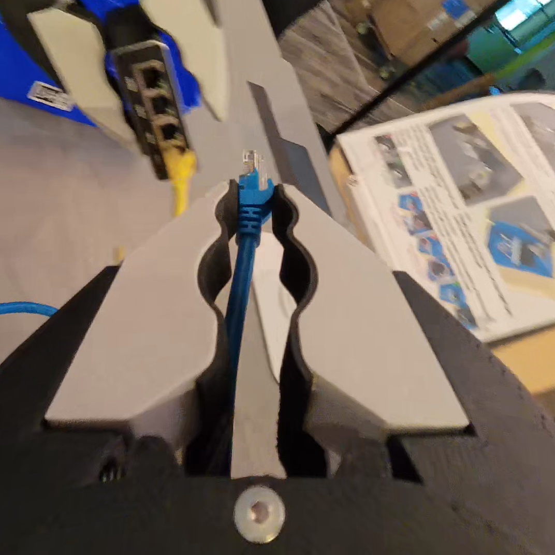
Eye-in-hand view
Question: quick check: the surface at column 108, row 341 or the surface at column 451, row 218 closer to cam?
Answer: the surface at column 108, row 341

Question: Where along the depth axis is the surface at column 237, row 414, counting from the camera?
Answer: 0.473 m

Question: distance from camera to the surface at column 259, row 213?
Answer: 0.136 m

Question: How far is the surface at column 291, row 193 from where the picture was taken?
Answer: 0.121 m

Question: Is distance camera to the surface at column 32, row 45 smaller than 0.3 m? Write 1 for yes and 0 for no.
Answer: 1

Question: How far is the surface at column 404, row 91 from where the picture was taken?
Answer: 4.050 m

Question: Using depth, how far is the surface at column 451, row 218 from the surface at column 237, row 414?
Answer: 0.327 m

